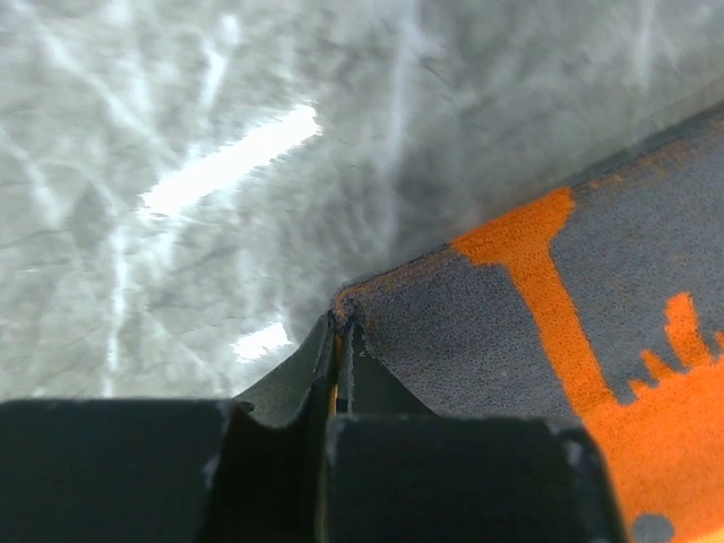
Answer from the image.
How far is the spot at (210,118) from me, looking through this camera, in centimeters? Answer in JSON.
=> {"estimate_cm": 13.1}
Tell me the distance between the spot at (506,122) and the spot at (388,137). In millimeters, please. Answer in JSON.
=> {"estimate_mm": 35}
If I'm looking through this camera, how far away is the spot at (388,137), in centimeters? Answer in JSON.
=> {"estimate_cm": 13.3}
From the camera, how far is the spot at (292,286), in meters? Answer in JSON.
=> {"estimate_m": 0.149}
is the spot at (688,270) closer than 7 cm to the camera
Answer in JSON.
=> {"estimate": false}
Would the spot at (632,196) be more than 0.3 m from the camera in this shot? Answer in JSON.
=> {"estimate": false}
